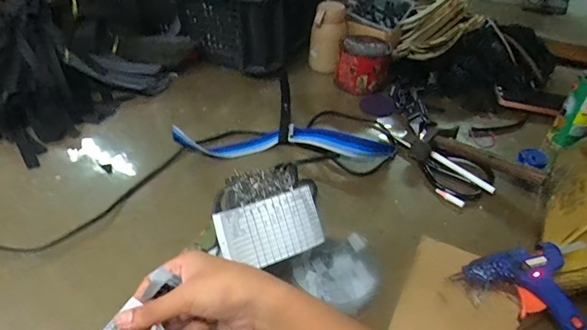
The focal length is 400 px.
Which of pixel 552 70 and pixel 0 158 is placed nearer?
pixel 0 158

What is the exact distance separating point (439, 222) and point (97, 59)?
0.669 metres

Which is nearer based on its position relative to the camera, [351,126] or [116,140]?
[116,140]

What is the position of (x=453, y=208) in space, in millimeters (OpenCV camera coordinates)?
(224, 61, 564)

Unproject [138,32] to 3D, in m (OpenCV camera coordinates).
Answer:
(-0.348, -0.297, 0.908)

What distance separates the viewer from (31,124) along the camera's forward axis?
654 millimetres

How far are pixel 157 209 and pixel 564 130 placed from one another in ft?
2.115

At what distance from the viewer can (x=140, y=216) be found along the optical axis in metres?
0.520

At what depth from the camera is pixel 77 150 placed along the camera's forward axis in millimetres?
628

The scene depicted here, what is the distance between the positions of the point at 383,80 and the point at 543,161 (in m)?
0.326

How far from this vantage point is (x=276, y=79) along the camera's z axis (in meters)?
0.842

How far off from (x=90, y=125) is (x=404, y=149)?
52.5 centimetres

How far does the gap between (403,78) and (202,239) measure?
0.551 metres

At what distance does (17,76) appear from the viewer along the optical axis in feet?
2.141

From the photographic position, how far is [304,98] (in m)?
0.975

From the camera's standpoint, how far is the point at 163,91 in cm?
77.9

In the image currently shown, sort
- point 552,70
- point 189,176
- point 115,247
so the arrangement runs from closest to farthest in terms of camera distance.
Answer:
1. point 115,247
2. point 189,176
3. point 552,70

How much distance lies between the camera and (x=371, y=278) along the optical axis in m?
0.444

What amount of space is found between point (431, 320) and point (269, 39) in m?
0.609

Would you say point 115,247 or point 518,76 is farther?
point 518,76

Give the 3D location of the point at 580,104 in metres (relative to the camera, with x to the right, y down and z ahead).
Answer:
(0.470, -0.100, 0.662)

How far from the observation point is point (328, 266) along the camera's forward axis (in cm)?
46.1

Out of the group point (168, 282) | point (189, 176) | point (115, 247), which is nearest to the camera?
point (168, 282)
